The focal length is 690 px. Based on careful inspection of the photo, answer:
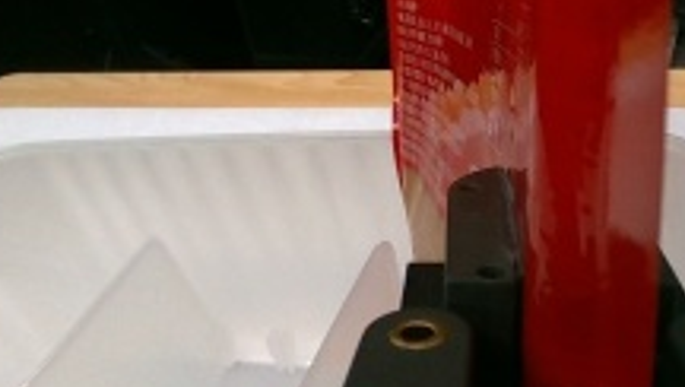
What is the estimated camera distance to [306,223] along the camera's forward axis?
0.713ft

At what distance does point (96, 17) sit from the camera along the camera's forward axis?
1470 millimetres

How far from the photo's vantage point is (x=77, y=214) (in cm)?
25.2

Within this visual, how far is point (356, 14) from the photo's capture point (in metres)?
1.626

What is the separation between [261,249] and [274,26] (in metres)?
1.147

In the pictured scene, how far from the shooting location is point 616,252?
0.177 feet

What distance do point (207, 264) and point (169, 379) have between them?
0.038 meters

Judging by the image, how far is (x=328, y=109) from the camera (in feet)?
1.310

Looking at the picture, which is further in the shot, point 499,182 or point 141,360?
point 141,360

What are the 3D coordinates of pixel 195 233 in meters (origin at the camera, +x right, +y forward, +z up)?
(-0.047, 0.238, -0.013)

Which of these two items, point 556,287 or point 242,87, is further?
point 242,87

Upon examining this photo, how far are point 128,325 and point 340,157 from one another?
8.3 cm

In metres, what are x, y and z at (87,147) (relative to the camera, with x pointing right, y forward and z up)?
(-0.079, 0.236, 0.014)

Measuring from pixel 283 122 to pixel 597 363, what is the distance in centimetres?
34.7

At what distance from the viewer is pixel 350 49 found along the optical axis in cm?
159.7

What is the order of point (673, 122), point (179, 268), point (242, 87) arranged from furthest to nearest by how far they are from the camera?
point (242, 87)
point (673, 122)
point (179, 268)

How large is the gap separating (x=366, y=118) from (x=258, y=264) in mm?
159

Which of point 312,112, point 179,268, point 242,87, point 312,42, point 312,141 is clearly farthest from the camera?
point 312,42

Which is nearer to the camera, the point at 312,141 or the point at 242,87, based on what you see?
the point at 312,141

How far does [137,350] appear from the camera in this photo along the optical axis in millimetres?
224

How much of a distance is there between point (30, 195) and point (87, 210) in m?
0.017

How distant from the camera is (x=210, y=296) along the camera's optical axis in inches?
9.88

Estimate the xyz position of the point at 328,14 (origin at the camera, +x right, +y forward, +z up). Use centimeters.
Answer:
(-2.4, 150.5, 38.2)
